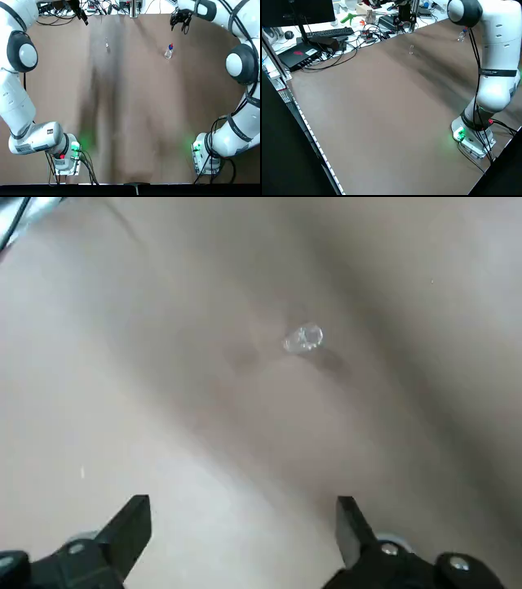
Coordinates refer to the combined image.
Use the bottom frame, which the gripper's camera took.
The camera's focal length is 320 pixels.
From the wrist camera's point of view, how high or low is the tiny sample vial at pixel <304, 338> relative to the gripper's aim, in cm? Round it. Answer in JSON. Use signs: + is down.
=> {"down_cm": -9}
what sideways move puts the gripper in line with the tiny sample vial at pixel <304, 338>, in cm? Round it. Answer in JSON. Use signs: + is right.
=> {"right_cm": 6}
Distance from the jaw tips to the tiny sample vial at pixel <304, 338> along the approach axis, in cm? Round it. Answer in JSON.
=> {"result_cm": 26}
